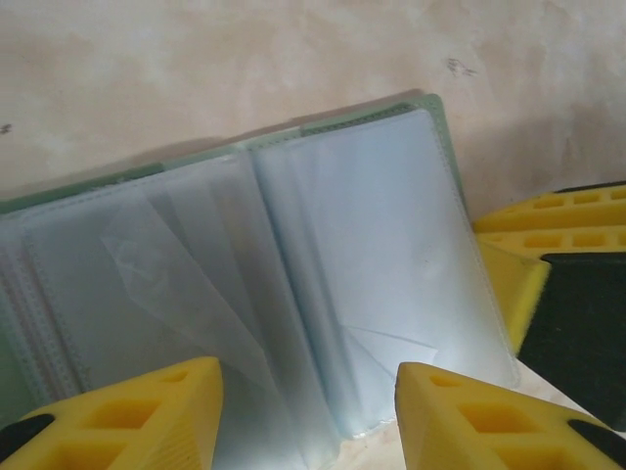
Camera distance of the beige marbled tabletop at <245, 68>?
In camera coordinates, the beige marbled tabletop at <245, 68> has a depth of 0.118 meters.
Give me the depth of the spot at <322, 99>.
The spot at <322, 99> appears at a camera distance of 0.129 meters.
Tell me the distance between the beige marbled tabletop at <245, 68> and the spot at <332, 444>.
The 3D distance between the beige marbled tabletop at <245, 68> and the spot at <332, 444> comes to 0.123 meters.
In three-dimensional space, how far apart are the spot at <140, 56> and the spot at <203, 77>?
Going straight from the spot at <140, 56> to the spot at <203, 77> covers 0.018 meters.
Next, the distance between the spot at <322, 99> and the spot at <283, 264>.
Taking depth into account, the spot at <322, 99> and the spot at <283, 264> are 0.058 meters apart.
